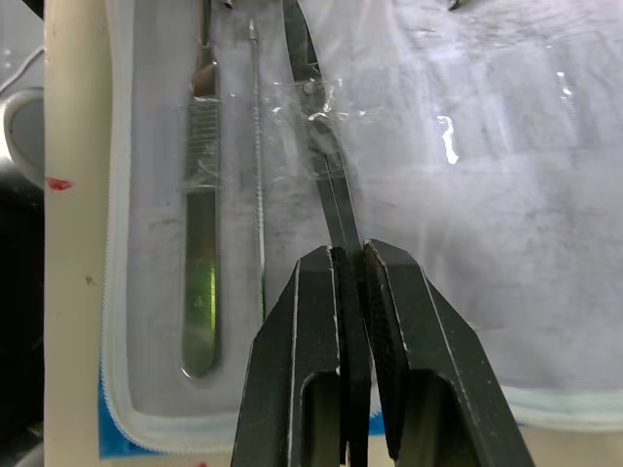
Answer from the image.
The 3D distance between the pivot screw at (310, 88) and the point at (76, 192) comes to 0.09 meters.
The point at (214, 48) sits 0.13 meters from the camera.
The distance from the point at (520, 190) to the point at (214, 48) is 0.11 meters.
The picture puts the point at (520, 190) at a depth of 0.11 meters.
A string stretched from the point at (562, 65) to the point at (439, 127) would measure 0.05 meters.
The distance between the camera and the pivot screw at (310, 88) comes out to 0.12 meters.
